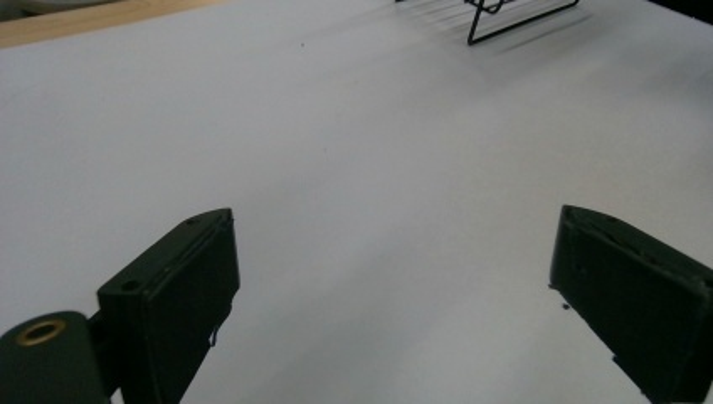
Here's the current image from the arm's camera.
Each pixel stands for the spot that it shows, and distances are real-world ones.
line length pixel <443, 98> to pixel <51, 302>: 27 cm
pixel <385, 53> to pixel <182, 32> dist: 18 cm
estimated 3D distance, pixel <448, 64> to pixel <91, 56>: 29 cm
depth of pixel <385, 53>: 32 cm
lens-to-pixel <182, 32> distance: 32 cm
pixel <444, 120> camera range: 27 cm
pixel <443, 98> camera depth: 28 cm
